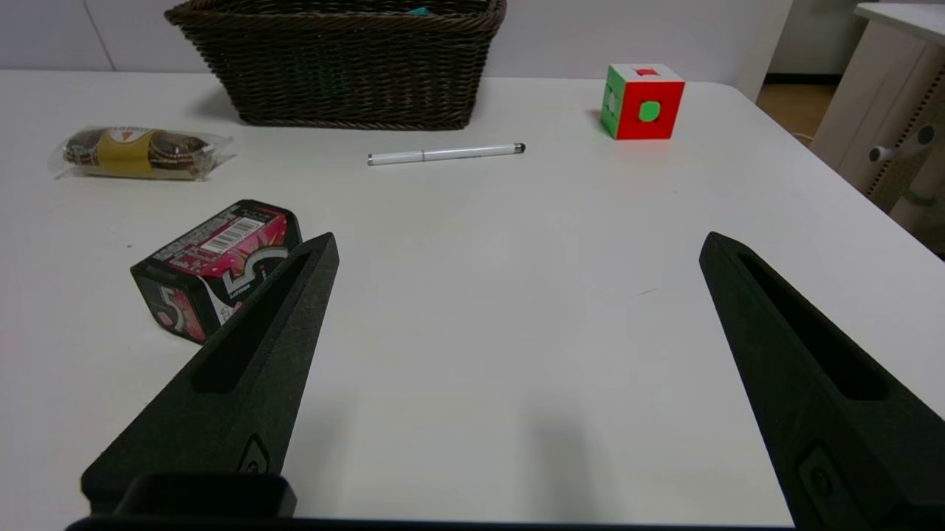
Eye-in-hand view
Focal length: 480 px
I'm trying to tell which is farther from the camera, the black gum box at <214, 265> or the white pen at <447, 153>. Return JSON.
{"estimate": "white pen"}
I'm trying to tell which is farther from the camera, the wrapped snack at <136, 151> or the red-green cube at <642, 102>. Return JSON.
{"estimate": "red-green cube"}
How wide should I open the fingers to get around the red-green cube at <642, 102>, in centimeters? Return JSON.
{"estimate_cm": 7.4}
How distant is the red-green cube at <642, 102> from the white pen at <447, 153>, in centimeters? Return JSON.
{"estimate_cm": 18.8}
